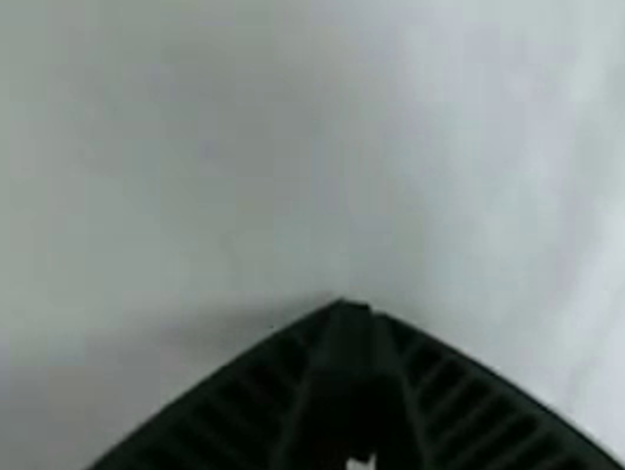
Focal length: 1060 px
[request] how about pixel (62, 244), is it farther than 30 cm from the camera
Options: No | Yes
[reply] No
[request] what is distance of pixel (76, 34) to the camera
Options: 19.2 cm | 7.5 cm | 12.0 cm
[reply] 12.0 cm
[request] Pixel (53, 36) from pixel (295, 199), distance?
Options: 6.1 cm | 21.7 cm | 11.5 cm | 3.2 cm
[reply] 3.2 cm
